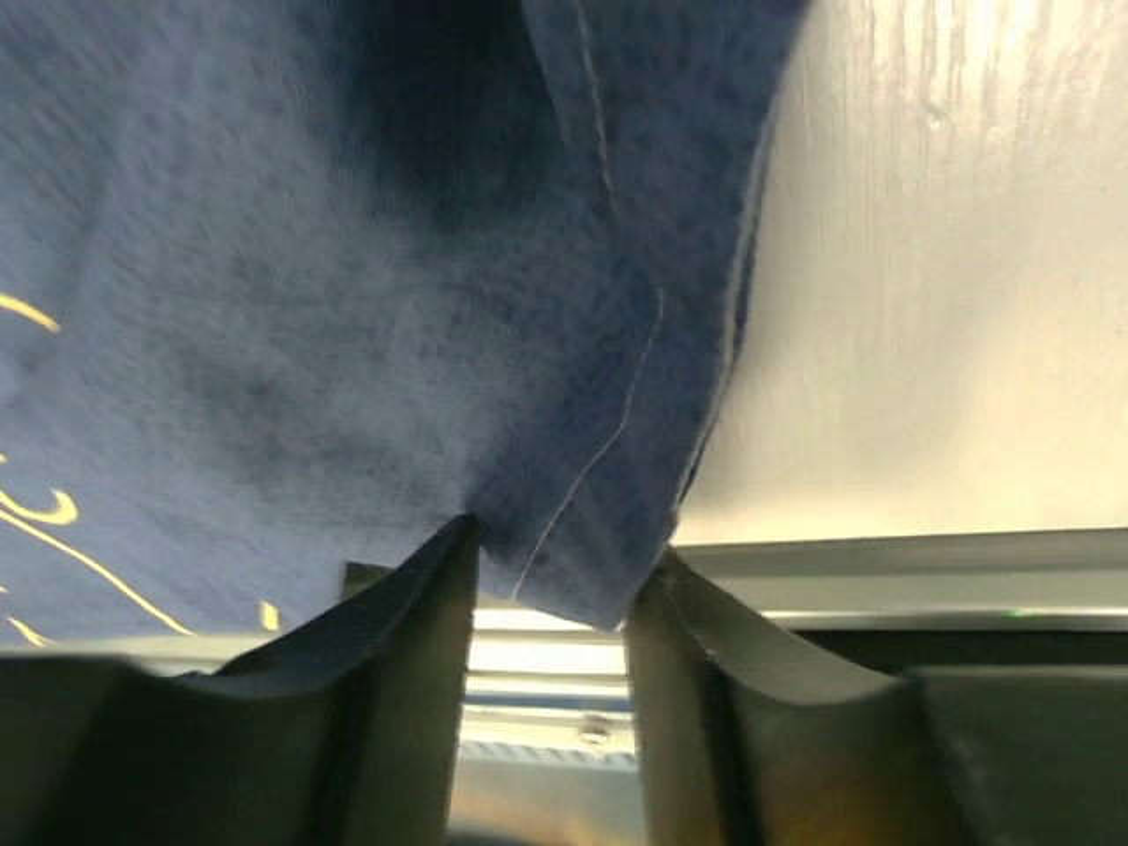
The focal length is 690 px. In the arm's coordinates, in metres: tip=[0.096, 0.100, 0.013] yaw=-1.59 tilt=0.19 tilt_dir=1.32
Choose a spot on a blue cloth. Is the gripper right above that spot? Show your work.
Blue cloth: at (362, 272)
Spot straight below the gripper: (546, 522)
Offset right in the picture ≈ -0.030 m
Offset up in the picture ≈ 0.060 m
Picture right, in the arm's axes = (cos(yaw), sin(yaw)) = (cos(-1.59), sin(-1.59)) = (-0.019, -1.000)
Picture up, in the arm's axes = (-sin(yaw), cos(yaw)) = (1.000, -0.019)
Move = offset right * picture right + offset up * picture up = -0.030 * (-0.019, -1.000) + 0.060 * (1.000, -0.019) = (0.061, 0.029) m
Target = tip + move = (0.096, 0.100) + (0.061, 0.029) = (0.157, 0.129) m
Length of the move = sqrt(0.061^2 + 0.029^2) = 0.068 m
Lined up (within 0.02 m)? 0.068 >= 0.02, so no
